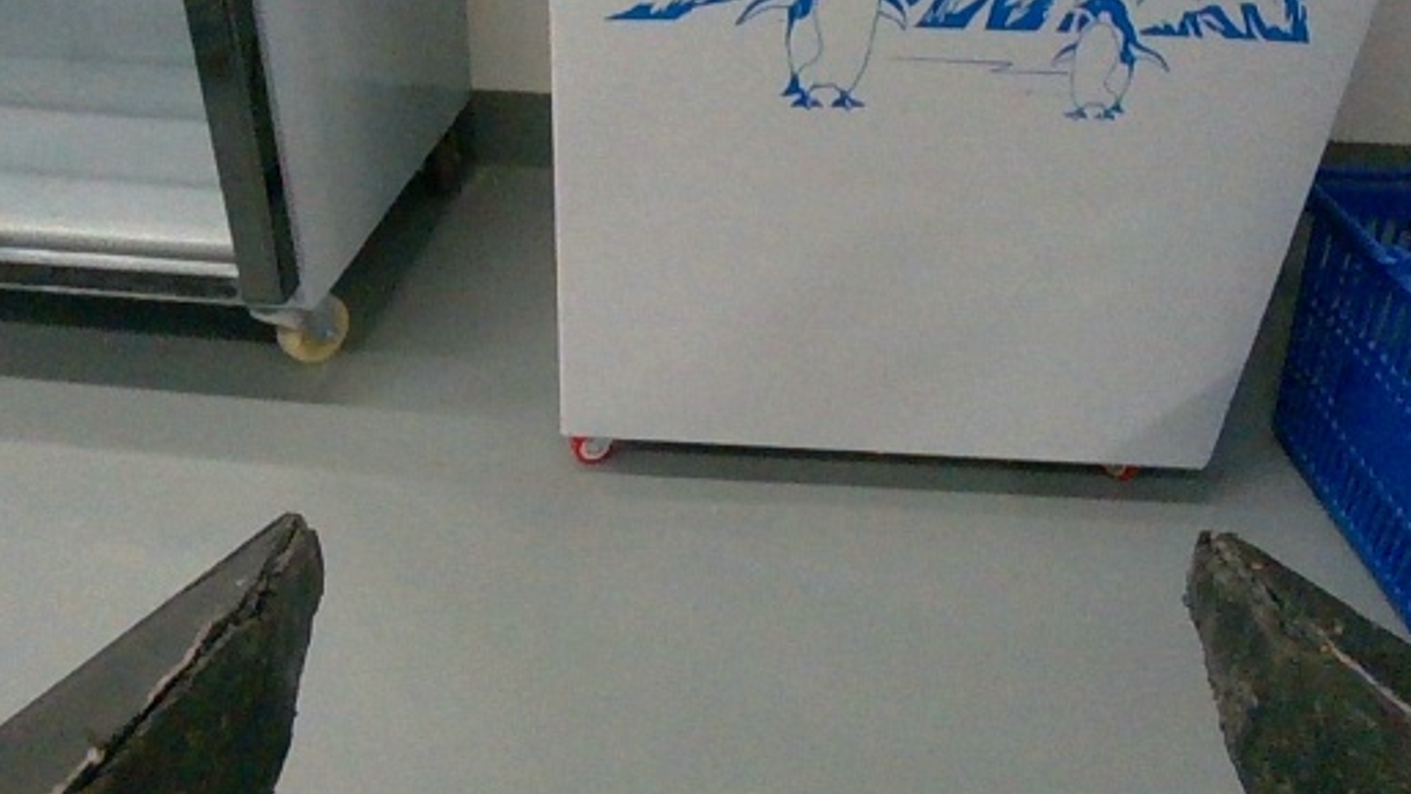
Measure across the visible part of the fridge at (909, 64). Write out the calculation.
Physical span ≈ 48.1 cm
Edges: (553, 64), (1351, 64)
Span in the image = 1351 − 553 = 798 px
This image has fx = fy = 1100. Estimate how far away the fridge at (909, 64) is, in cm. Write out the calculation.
Distance from the camera = focal length × physical span ÷ span in the image = 1100 × 48.1 ÷ 798 = 66.3 cm
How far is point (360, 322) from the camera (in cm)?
105.6
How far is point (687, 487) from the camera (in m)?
0.87
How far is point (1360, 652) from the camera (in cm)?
8.0
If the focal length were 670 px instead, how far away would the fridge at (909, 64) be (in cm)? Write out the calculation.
Distance from the camera = focal length × physical span ÷ span in the image = 670 × 48.1 ÷ 798 = 40.4 cm
